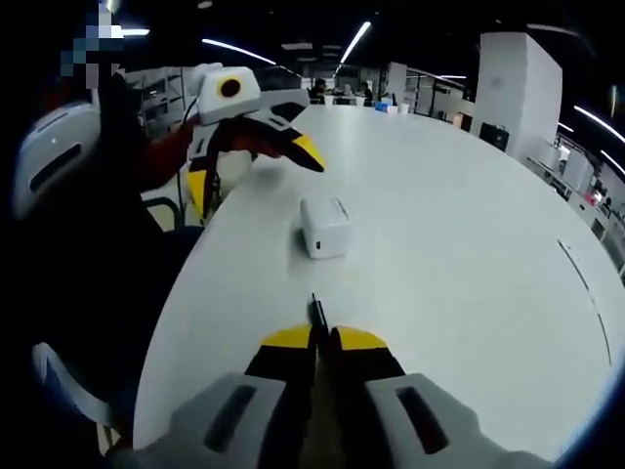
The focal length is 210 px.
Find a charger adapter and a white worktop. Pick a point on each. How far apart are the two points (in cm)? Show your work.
Charger adapter: at (324, 226), depth ≈ 15.3 cm
White worktop: at (469, 254), depth ≈ 17.8 cm
Gap across the image ≈ 15.5 cm
Depth gap = 17.8 - 15.3 = 2.5 cm
Distance = √(gap across the image² + depth gap²) = √(15.5² + 2.5²) = 15.7 cm
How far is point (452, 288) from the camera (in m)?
0.147
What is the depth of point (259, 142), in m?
0.254
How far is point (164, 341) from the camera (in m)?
0.105
